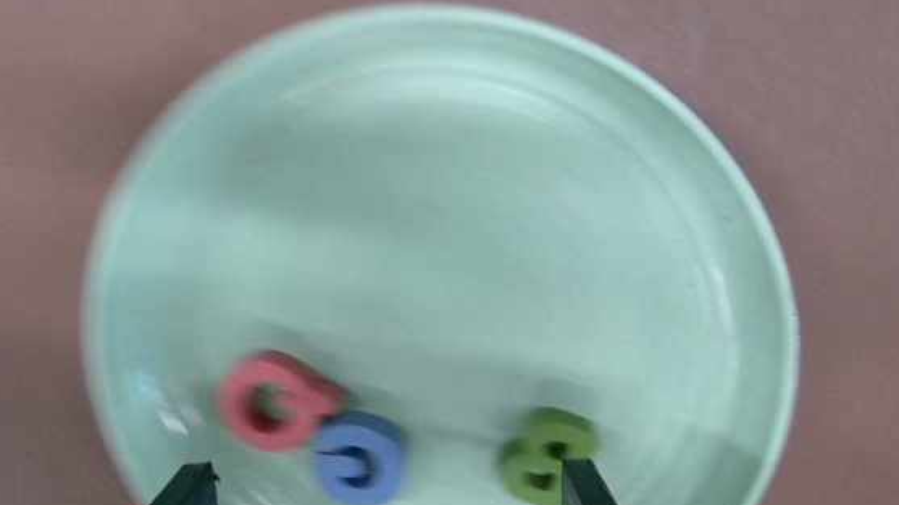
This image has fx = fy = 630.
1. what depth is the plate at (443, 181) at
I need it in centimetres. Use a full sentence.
Along the camera's viewing axis, the plate at (443, 181) is 18.2 cm out.
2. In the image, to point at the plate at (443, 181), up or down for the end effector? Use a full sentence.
To point right at the plate at (443, 181), the image-frame shift for the gripper is up.
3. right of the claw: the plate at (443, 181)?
Yes.
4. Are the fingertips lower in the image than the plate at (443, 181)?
Yes.
